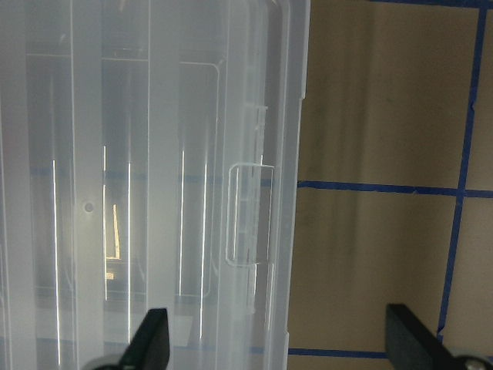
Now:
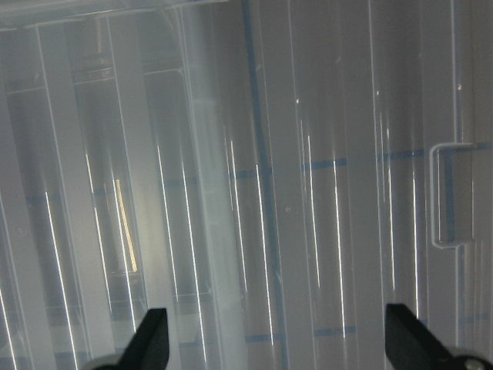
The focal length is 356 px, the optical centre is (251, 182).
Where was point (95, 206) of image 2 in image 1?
[104, 189]
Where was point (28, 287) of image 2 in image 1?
[18, 264]
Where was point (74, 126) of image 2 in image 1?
[96, 102]
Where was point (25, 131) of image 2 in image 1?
[41, 98]
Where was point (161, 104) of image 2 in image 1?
[193, 93]
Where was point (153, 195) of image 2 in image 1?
[169, 186]
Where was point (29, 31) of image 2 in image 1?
out of view
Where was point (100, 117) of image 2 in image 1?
[126, 96]
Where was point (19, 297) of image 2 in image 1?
[7, 273]
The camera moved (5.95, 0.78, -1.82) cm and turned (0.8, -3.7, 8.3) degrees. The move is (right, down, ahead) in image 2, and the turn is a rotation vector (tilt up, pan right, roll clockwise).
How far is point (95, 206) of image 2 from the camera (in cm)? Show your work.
Same point in image 1: (104, 189)
Lens distortion: small
Corrected for the turn = (104, 189) rotated by (-0.8, 3.7, -8.3) degrees = (133, 213)
Disparity in x = 133 - 95 = 38 px
Pixels from centre = 133 - 251 = -118 px
Depth = (focal length · move right - pixels from centre · move ahead) / disparity = (356 · 5.95 - (-118) · (-1.82)) / 38 = (2118.2 - 214.76) / 38 = 1903.44 / 38 = 50.1 cm
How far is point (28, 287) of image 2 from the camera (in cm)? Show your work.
Same point in image 1: (18, 264)
Lens distortion: small
Corrected for the turn = (18, 264) rotated by (-0.8, 3.7, -8.3) degrees = (63, 296)
Disparity in x = 63 - 28 = 35 px
Pixels from centre = 63 - 251 = -188 px
Depth = (focal length · move right - pixels from centre · move ahead) / disparity = (356 · 5.95 - (-188) · (-1.82)) / 35 = (2118.2 - 342.16) / 35 = 1776.04 / 35 = 50.7 cm
